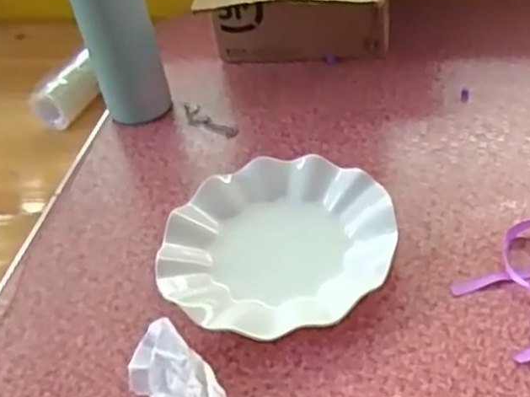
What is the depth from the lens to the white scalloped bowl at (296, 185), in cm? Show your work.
Edges: (157, 252), (395, 252)
Physical size across the line of sight ~ 19.4 cm
Apparent size = 395 - 157 = 238 px
Focal length ~ 670 px
Distance = focal length * physical size / apparent size = 670 * 19.4 / 238 = 54.6 cm
